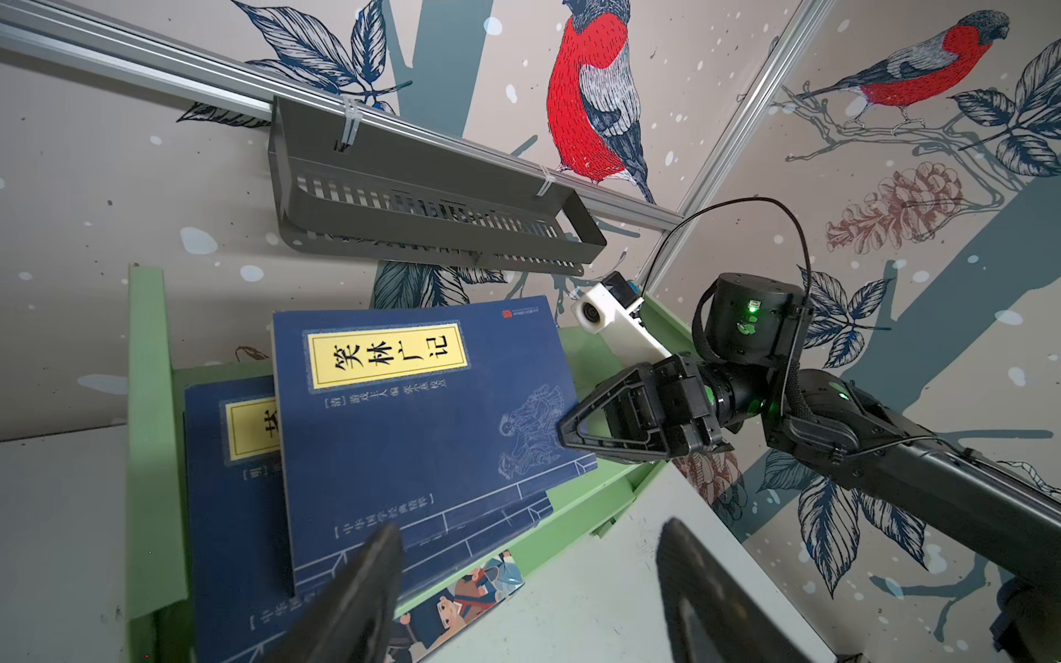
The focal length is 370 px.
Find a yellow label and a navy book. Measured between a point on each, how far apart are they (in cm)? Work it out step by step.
Yellow label: pixel (351, 357), depth ≈ 21.1 cm
Navy book: pixel (425, 399), depth ≈ 22.7 cm
Gap in the image plane ≈ 4.5 cm
Depth gap = 22.7 - 21.1 = 1.6 cm
Distance = sqrt(gap in the image plane^2 + depth gap^2) = sqrt(4.5^2 + 1.6^2) = 4.8 cm
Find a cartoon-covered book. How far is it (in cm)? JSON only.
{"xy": [444, 615], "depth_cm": 31.6}
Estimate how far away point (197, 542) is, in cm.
15.2
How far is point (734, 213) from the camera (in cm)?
79.7
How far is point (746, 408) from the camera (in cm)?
31.7
